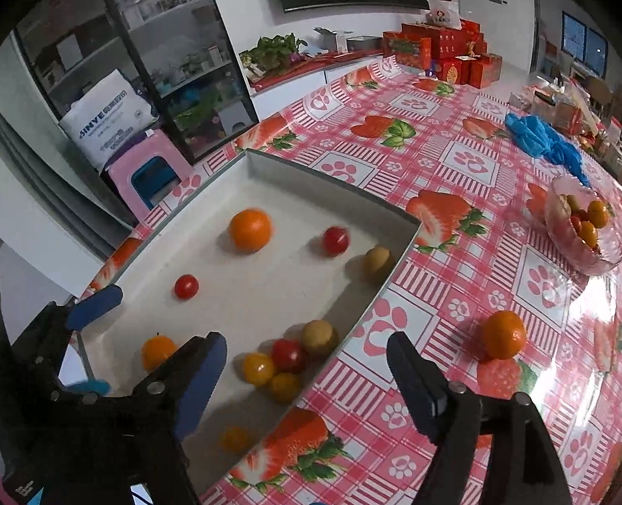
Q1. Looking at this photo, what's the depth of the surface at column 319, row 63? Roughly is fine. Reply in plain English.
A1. 135 cm, roughly.

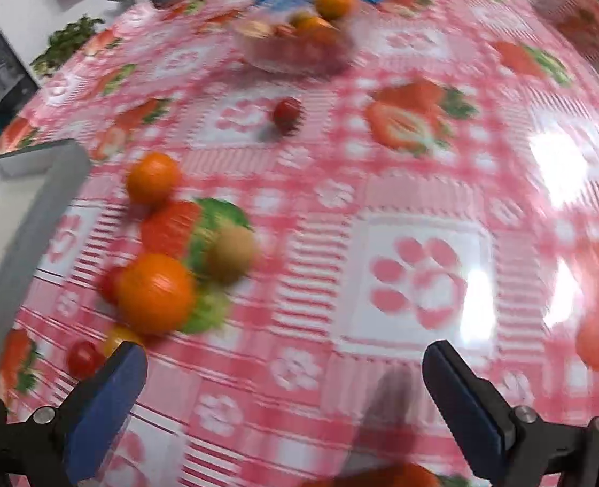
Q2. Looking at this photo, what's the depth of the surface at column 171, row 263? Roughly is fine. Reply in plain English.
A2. 14 cm, roughly.

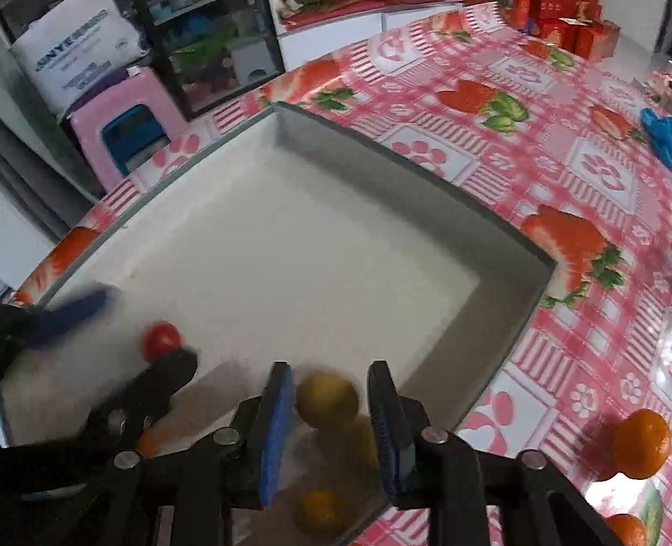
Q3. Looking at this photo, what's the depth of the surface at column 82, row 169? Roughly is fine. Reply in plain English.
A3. 83 cm, roughly.

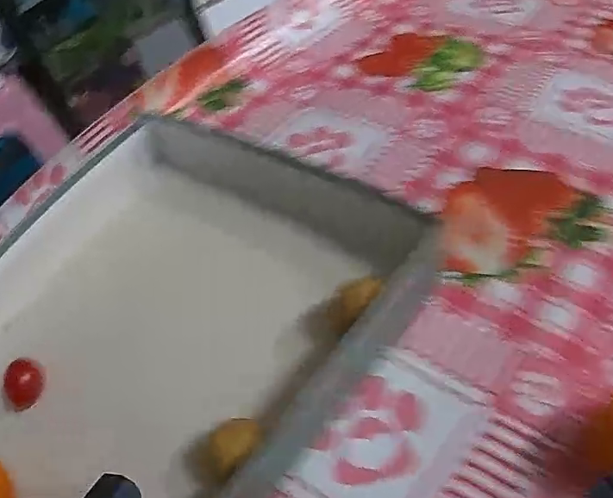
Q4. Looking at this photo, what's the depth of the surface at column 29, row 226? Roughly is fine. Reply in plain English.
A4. 28 cm, roughly.

